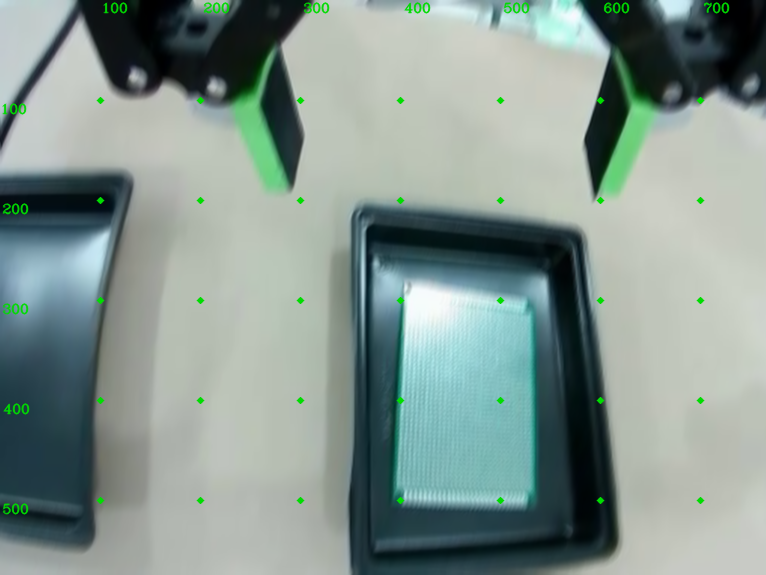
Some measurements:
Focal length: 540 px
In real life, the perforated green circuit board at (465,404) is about 12.0 centimeters long.
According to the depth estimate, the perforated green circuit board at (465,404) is 29.2 centimeters from the camera.
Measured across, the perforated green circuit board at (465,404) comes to 7.8 centimeters.
